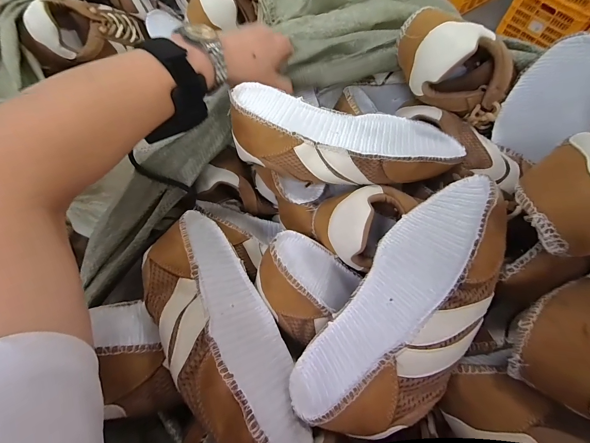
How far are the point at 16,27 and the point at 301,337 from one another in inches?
22.41

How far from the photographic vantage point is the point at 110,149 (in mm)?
206

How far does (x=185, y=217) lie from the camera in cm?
27.9

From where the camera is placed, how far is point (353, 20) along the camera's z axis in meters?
0.357

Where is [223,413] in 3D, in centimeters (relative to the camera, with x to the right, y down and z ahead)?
(-4.5, 12.2, 18.6)

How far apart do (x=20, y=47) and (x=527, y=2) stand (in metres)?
2.349

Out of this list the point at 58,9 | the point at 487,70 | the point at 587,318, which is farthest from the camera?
the point at 58,9

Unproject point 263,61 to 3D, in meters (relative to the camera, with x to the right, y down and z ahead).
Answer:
(-0.032, -0.164, 0.292)

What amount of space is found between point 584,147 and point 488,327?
15.6 centimetres

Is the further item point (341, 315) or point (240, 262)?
point (240, 262)

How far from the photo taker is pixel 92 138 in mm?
195

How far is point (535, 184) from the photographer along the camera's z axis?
192 millimetres

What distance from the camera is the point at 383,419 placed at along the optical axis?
0.193m

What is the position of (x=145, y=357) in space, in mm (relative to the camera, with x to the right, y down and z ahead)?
(-115, 104, 222)

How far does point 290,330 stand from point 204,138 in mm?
215

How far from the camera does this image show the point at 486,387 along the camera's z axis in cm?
20.9

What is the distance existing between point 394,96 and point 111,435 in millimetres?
447

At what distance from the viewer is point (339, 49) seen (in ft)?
1.067

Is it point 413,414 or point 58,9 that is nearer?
point 413,414

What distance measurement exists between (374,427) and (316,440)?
0.045m

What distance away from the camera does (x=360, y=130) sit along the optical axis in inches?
11.56

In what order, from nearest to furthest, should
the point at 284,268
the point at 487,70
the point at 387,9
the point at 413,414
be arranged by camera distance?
the point at 413,414 → the point at 284,268 → the point at 487,70 → the point at 387,9

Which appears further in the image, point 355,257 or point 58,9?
point 58,9
